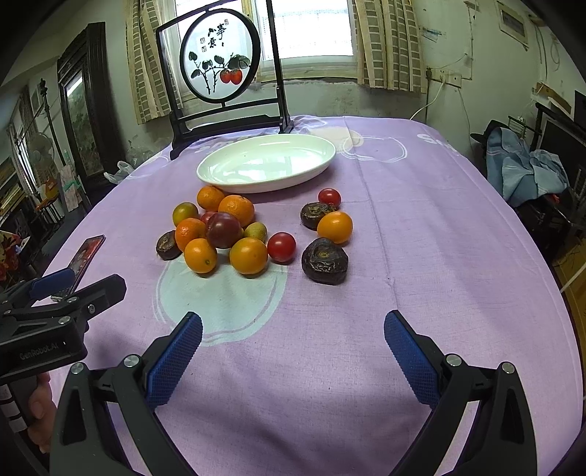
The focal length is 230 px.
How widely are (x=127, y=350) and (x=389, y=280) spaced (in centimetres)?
27.6

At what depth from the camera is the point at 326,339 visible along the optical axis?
0.559 feet

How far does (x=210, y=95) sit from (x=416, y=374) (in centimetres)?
72.2

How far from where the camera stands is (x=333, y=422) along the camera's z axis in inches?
4.80

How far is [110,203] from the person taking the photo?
16.26 inches

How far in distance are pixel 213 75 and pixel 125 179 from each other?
384mm

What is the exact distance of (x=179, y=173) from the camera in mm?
454

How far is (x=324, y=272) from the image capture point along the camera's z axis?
19.7 cm

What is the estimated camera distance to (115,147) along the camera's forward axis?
3.700 feet

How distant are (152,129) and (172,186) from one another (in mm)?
1229

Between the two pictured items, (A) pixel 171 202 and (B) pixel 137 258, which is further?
(A) pixel 171 202

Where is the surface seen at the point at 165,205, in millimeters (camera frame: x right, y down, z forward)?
(-236, -80, 359)

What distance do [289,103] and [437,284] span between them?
1171 millimetres

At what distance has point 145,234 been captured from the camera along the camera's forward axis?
30.3 centimetres

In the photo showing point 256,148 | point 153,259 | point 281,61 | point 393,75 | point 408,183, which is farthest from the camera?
point 281,61

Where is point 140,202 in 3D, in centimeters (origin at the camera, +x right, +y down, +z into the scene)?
(-32.1, -9.7, 38.5)

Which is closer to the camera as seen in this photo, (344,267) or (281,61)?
(344,267)

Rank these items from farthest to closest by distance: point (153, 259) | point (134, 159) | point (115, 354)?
1. point (134, 159)
2. point (153, 259)
3. point (115, 354)

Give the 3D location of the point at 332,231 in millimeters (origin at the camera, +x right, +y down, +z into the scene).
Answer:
(40, -18, 234)

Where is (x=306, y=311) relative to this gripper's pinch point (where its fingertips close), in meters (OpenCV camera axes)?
(0.009, 0.018, 0.063)

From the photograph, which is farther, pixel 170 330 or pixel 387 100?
pixel 387 100

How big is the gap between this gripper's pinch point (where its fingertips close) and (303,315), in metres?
0.064

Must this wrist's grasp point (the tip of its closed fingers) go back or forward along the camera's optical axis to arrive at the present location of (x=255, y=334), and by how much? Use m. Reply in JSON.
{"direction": "forward", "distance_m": 0.051}

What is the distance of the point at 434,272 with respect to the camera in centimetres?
20.0

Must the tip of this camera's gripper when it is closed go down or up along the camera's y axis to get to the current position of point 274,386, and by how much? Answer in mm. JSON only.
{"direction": "down", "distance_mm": 67}

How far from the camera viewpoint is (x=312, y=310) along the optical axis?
0.629ft

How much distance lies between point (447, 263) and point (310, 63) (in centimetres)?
116.1
